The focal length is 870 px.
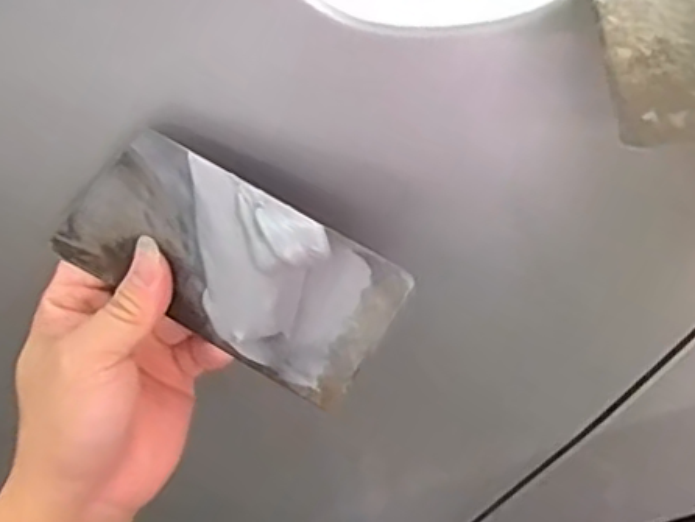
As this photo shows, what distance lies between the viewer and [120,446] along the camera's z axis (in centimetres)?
33.3

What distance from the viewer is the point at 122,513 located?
35.6 centimetres

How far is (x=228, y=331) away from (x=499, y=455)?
15.0 cm

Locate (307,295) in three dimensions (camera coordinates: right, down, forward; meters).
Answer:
(-0.015, 0.013, 0.323)

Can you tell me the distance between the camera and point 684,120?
243mm

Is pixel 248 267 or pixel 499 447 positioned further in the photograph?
pixel 499 447

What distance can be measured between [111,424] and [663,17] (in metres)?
0.233

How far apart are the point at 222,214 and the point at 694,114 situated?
0.514ft

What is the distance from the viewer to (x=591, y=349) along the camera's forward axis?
0.366m

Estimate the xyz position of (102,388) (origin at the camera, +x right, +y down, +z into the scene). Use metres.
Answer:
(-0.091, 0.047, 0.317)

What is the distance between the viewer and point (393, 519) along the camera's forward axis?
1.487 feet

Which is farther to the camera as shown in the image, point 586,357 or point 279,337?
point 586,357

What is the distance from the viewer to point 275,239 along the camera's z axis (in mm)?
304

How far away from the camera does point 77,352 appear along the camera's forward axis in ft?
1.053

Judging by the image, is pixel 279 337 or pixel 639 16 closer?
pixel 639 16

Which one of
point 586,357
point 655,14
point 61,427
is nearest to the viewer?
point 655,14

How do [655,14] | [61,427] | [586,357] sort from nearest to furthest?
1. [655,14]
2. [61,427]
3. [586,357]

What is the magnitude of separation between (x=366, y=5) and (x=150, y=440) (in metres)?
0.192

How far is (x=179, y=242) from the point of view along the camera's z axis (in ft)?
1.082

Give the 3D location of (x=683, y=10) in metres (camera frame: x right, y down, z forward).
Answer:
(0.097, -0.073, 0.258)

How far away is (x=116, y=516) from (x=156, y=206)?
130mm

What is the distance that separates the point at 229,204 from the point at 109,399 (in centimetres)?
8.6

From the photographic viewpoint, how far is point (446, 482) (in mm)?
424
